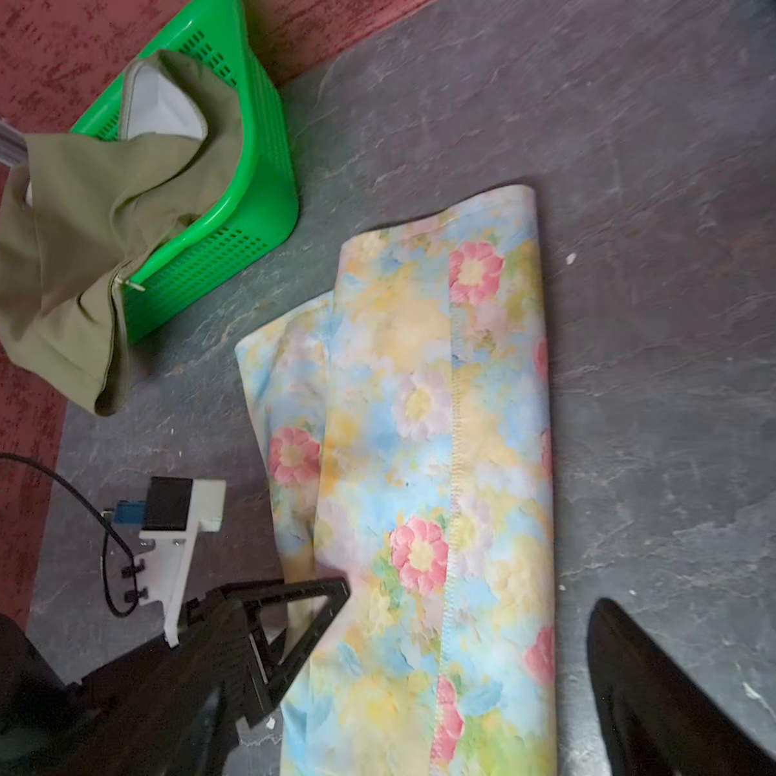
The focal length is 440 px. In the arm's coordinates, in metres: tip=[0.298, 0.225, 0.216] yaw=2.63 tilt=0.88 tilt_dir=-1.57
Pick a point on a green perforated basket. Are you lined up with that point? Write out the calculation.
Green perforated basket: at (244, 227)
Where the gripper would land if it went straight down: (579, 544)
Error right in the image ≈ -0.252 m
Error up in the image ≈ 0.253 m
Image right, in the arm's axes = (cos(yaw), sin(yaw)) = (cos(2.63), sin(2.63)) = (-0.872, 0.490)
Image up, in the arm's axes = (-sin(yaw), cos(yaw)) = (-0.490, -0.872)
Move = error right * image right + error up * image up = -0.252 * (-0.872, 0.490) + 0.253 * (-0.490, -0.872) = (0.096, -0.344) m
Goal = tip + move = (0.298, 0.225) + (0.096, -0.344) = (0.394, -0.119) m
Distance to move = sqrt(0.096^2 + (-0.344)^2) = 0.357 m
Lined up (within 0.02 m)? 0.357 >= 0.02, so no
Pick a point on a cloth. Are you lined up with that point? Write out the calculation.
Cloth: at (394, 383)
Where the gripper would land if it went straight down: (579, 544)
Error right in the image ≈ -0.123 m
Error up in the image ≈ 0.110 m
Image right, in the arm's axes = (cos(yaw), sin(yaw)) = (cos(2.63), sin(2.63)) = (-0.872, 0.490)
Image up, in the arm's axes = (-sin(yaw), cos(yaw)) = (-0.490, -0.872)
Move = error right * image right + error up * image up = -0.123 * (-0.872, 0.490) + 0.110 * (-0.490, -0.872) = (0.053, -0.156) m
Goal = tip + move = (0.298, 0.225) + (0.053, -0.156) = (0.351, 0.069) m
Distance to move = sqrt(0.053^2 + (-0.156)^2) = 0.165 m
Lined up (within 0.02 m)? 0.165 >= 0.02, so no
